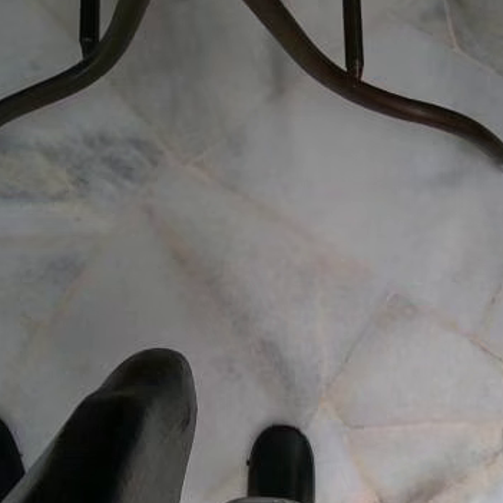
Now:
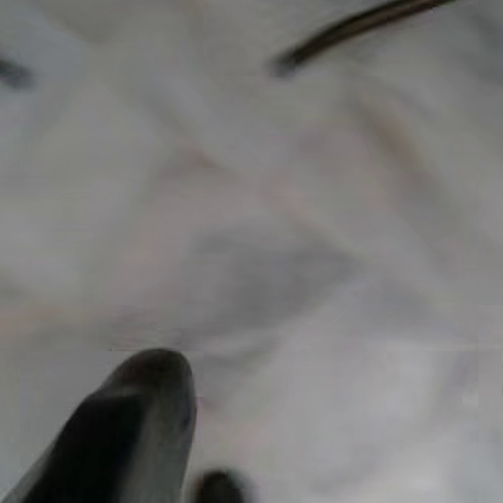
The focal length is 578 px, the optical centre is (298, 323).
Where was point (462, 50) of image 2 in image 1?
hidden
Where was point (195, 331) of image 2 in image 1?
hidden
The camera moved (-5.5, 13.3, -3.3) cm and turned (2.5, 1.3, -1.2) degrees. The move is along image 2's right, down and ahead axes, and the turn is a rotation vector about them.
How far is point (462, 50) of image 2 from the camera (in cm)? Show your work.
In image 1: hidden, so can't triangulate
Estimated depth ~ 72.7 cm
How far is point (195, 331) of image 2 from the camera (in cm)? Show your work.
In image 1: hidden, so can't triangulate
Estimated depth ~ 62.6 cm
